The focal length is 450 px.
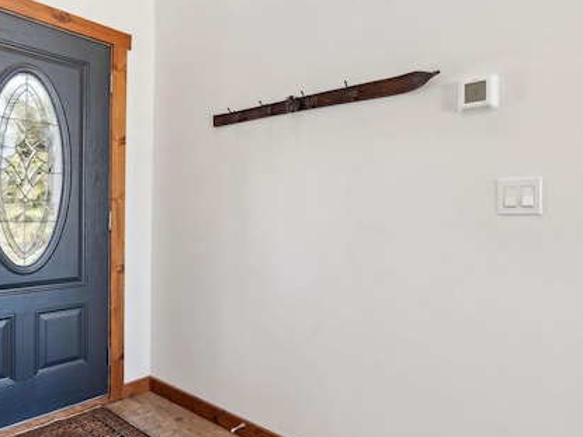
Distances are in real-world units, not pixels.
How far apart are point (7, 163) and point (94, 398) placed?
145 cm

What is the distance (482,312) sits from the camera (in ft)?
5.35

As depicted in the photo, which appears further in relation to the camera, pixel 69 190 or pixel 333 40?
pixel 69 190

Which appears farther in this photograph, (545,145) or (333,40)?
(333,40)

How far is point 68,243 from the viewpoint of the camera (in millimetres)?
2458

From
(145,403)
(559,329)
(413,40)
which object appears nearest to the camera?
(559,329)

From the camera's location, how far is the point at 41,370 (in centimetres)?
235

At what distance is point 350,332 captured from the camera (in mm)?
1956

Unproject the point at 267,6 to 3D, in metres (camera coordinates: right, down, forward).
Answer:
(-0.13, -1.06, 2.32)

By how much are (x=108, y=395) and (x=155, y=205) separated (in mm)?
1221

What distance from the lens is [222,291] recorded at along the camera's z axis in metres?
2.48

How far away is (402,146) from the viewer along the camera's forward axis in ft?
6.00

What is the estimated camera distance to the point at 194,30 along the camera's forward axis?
269 centimetres

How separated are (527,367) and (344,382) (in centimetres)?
72

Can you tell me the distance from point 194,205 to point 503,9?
69.0 inches

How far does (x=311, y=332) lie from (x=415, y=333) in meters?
0.50

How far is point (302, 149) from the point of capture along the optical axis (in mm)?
2147

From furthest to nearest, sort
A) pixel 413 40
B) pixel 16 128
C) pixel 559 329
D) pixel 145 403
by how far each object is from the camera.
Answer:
pixel 145 403 > pixel 16 128 > pixel 413 40 > pixel 559 329

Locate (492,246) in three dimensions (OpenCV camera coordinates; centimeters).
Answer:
(68, 10, 162)

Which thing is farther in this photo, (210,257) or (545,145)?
(210,257)

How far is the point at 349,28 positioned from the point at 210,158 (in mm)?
1020

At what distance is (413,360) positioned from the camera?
1.78 meters

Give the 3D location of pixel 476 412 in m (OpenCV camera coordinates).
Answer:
(0.65, 0.68, 1.63)
